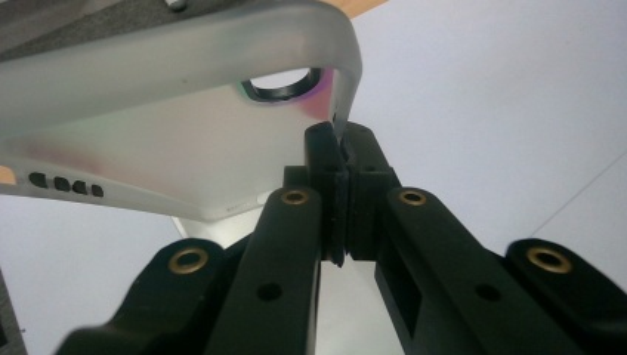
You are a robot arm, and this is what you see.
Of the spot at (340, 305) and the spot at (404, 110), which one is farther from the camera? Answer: the spot at (404, 110)
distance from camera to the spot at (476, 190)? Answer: 11.7 in
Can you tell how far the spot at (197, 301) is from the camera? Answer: 2.1 in
